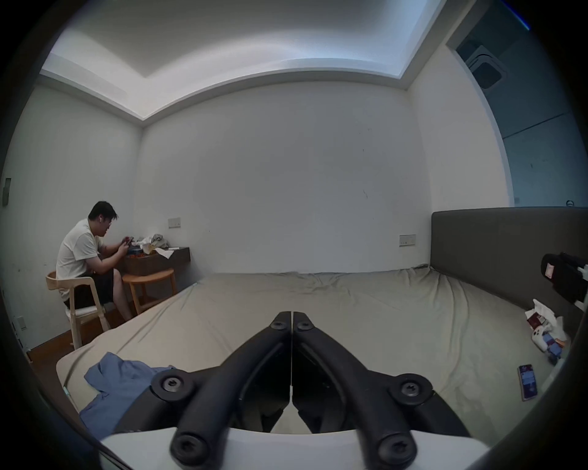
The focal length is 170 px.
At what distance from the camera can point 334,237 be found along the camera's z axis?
137.5 cm

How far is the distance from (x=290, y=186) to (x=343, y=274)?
0.83m

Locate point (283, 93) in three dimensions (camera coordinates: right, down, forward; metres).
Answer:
(-0.101, -1.372, 1.313)

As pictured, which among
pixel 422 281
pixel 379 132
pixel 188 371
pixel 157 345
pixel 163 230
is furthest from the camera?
pixel 163 230

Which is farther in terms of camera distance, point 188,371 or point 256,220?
point 256,220

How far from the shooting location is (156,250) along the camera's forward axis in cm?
111.8

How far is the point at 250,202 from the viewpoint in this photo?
1.41 meters

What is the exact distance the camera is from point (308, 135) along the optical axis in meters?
1.33

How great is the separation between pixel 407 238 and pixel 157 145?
9.233 feet

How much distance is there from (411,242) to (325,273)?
0.82 meters

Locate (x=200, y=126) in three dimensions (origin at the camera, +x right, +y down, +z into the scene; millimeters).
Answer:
(-961, -1129, 1395)

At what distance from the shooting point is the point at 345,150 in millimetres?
1315

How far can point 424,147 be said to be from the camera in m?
1.22

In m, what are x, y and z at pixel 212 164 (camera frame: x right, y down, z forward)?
(-0.756, -0.658, 1.414)

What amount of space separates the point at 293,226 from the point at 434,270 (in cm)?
127.0

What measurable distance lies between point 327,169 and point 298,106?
0.69m

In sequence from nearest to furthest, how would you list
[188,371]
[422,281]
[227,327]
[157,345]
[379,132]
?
[188,371] → [157,345] → [227,327] → [422,281] → [379,132]

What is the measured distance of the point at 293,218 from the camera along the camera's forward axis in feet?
4.57

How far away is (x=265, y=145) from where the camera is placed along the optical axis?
1.36 meters

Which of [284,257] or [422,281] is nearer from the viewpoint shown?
[422,281]

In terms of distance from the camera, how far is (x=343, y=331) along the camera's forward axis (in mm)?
607

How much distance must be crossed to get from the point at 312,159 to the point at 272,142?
380 mm

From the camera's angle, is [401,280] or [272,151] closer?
[401,280]
